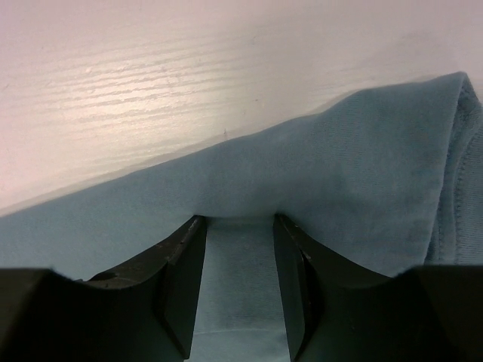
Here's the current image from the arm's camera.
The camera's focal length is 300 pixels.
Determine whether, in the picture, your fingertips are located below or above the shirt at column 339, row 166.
Below.
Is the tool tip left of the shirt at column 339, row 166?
Yes.
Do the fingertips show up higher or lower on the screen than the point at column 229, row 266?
Higher.
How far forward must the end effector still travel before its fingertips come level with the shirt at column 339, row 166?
Roughly 16 millimeters.
